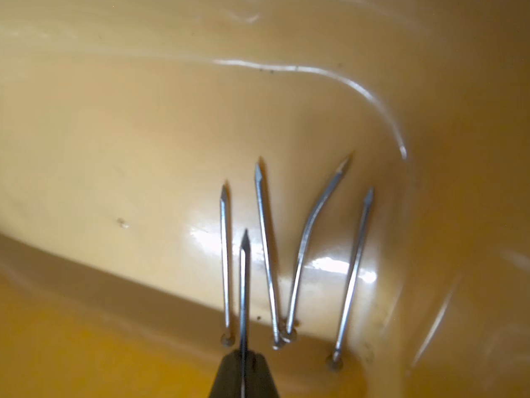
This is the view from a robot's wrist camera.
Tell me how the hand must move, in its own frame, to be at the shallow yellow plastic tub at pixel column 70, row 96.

It's 6.5 cm to the left, 7.6 cm up and 4.6 cm forward.

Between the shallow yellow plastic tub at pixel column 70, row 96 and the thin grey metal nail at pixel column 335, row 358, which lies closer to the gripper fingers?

Should be the thin grey metal nail.

